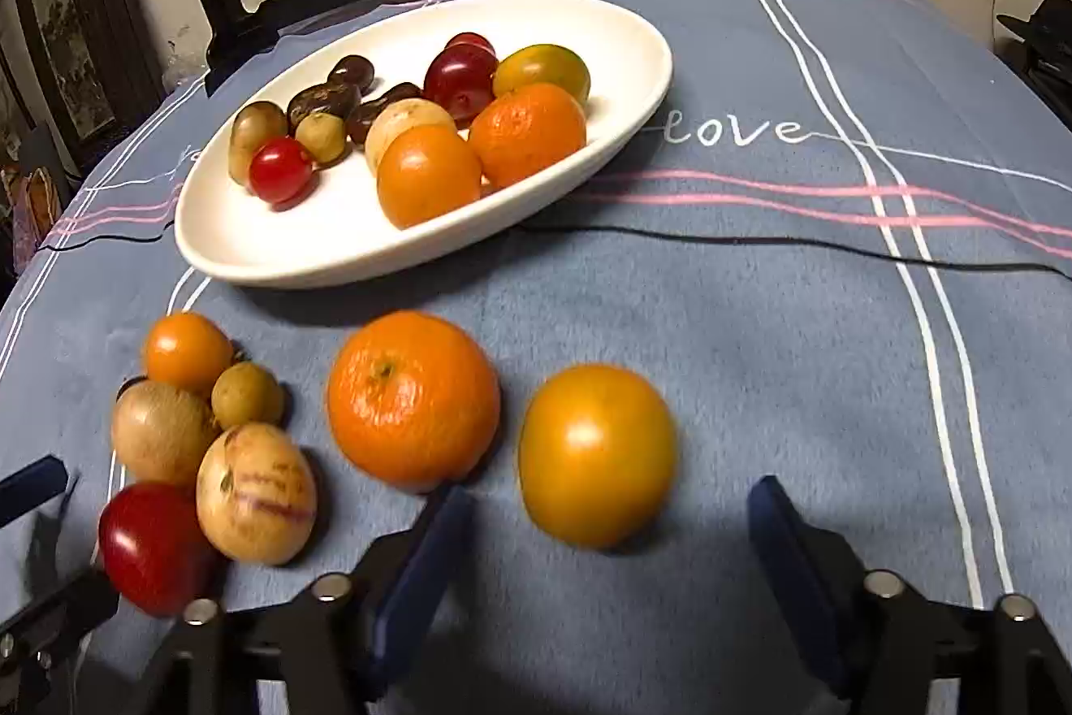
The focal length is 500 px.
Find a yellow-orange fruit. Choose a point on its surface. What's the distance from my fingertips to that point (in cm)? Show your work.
Where the fingertips would meet: pixel (614, 495), depth ~ 12.9 cm
Yellow-orange fruit: pixel (597, 453), depth ~ 9.5 cm
Forward = object depth - fingertip depth = 9.5 - 12.9 = -3.4 cm
Right of the fingertips ~ -0.4 cm
Down from the fingertips ~ -1.8 cm
Straight-line distance = sqrt(forward**2 + right**2 + down**2) = sqrt((-3.4)**2 + (-0.4)**2 + (-1.8)**2) = 3.9 cm
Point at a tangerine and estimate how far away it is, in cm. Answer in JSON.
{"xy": [414, 396], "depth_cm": 10.5}
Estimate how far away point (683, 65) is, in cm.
23.6
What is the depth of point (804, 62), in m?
0.233
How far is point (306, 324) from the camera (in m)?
0.161
